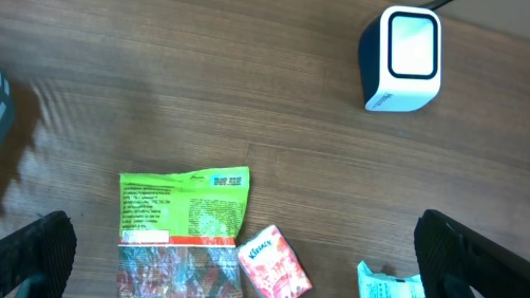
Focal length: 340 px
Question: For this image, determine the depth of the white barcode scanner. Answer in a sentence.
Answer: The range from the camera to the white barcode scanner is 42.9 cm.

Question: Quick one: lateral offset from the jaws to the green snack bag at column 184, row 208? Answer in a sentence.
Answer: To line the gripper up with the green snack bag, it needs to move 6.6 cm left.

Question: Left or right: where is the white barcode scanner relative to the jaws? Answer in a sentence.
Answer: With the gripper as reference, the white barcode scanner sits to the right.

Question: Is the gripper going to be short of the green snack bag even after moving 10 cm in the direction it points? Reply YES or NO.
Answer: YES

